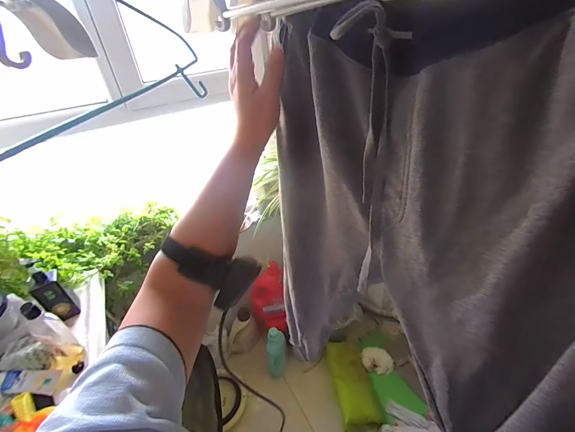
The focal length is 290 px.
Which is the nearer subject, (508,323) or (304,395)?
(508,323)

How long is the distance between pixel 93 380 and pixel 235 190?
8.86 inches

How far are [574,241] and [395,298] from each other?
213 millimetres

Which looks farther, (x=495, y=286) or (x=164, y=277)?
(x=164, y=277)

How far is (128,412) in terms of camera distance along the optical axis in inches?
8.59

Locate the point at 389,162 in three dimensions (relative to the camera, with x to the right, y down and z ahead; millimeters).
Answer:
(111, -58, 313)

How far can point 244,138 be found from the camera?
0.33m

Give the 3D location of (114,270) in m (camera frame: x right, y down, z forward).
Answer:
(-0.601, 0.189, 0.999)

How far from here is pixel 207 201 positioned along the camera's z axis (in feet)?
1.11

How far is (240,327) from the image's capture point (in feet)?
5.16

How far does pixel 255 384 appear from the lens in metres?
1.54

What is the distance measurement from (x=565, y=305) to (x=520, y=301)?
29mm

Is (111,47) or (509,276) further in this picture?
(111,47)

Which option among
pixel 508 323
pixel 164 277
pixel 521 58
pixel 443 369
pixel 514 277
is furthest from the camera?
pixel 443 369

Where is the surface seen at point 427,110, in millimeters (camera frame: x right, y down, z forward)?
(123, -92, 251)

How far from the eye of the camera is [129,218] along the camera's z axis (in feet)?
3.74

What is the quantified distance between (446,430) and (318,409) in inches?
45.61

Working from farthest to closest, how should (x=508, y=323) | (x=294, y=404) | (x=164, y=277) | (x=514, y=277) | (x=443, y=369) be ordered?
(x=294, y=404) > (x=443, y=369) > (x=164, y=277) > (x=508, y=323) > (x=514, y=277)

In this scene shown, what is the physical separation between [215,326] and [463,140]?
1.43m

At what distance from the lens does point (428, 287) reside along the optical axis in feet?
1.11

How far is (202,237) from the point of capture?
13.18 inches

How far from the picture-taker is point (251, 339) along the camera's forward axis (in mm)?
1638

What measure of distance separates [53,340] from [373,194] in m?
0.78
